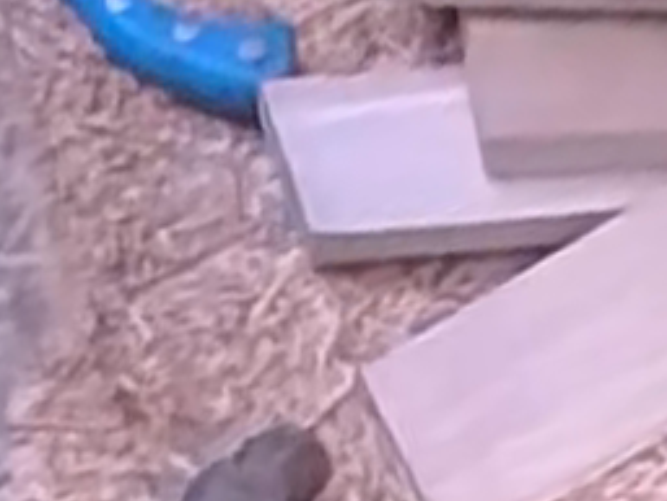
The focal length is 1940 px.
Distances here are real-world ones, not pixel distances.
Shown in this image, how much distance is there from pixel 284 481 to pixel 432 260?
0.124m

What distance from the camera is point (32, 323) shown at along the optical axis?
68.4 centimetres

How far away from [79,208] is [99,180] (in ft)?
0.057

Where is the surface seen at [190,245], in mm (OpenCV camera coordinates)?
(-54, -2, 734)

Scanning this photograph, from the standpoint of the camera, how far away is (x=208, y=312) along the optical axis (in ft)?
2.335

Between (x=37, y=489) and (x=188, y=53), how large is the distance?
20.3cm

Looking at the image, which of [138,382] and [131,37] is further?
[131,37]

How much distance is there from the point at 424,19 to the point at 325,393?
0.549 feet

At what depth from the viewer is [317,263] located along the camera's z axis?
0.719 m

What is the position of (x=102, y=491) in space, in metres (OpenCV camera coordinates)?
(-0.077, 0.081, 0.643)

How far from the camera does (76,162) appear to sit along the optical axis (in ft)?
2.429

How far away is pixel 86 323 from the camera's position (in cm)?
68.9

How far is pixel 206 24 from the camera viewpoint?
30.23 inches

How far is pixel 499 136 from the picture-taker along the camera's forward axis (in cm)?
71.6

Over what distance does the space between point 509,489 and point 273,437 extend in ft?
0.270

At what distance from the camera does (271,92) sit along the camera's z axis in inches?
28.61

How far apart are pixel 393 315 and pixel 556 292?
0.073 m

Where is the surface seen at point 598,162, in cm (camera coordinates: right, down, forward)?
(9.5, -3.2, 71.2)

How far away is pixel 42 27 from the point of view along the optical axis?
0.769 metres
